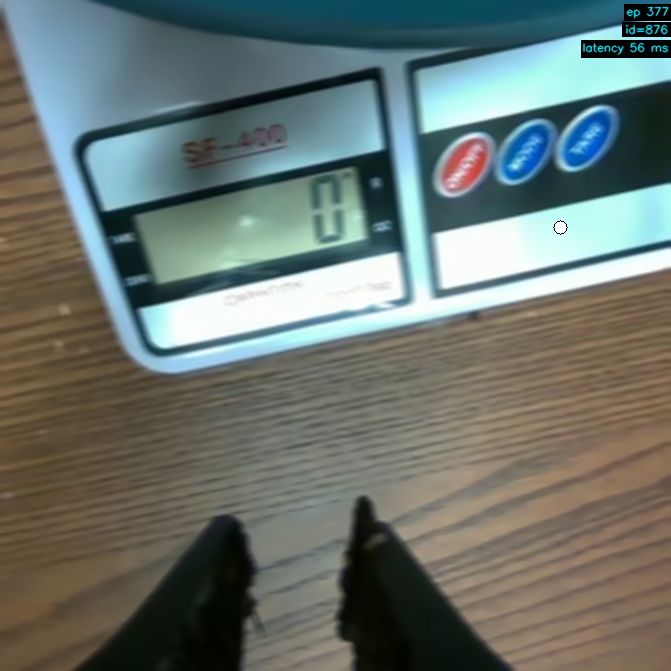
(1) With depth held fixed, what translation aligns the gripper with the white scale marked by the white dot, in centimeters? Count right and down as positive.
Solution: (6.2, -2.9)
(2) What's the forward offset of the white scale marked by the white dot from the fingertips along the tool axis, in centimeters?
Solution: 7.4
